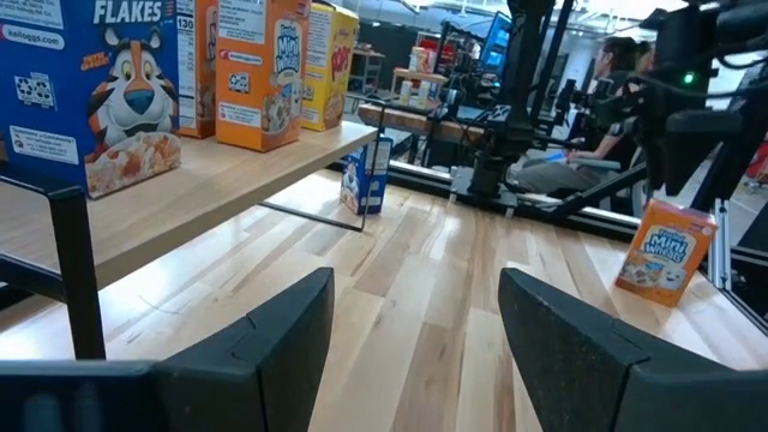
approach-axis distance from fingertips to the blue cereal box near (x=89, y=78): 0.08 m.
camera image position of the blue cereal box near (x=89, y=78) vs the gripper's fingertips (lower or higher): Higher.
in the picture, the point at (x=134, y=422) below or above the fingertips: Below.
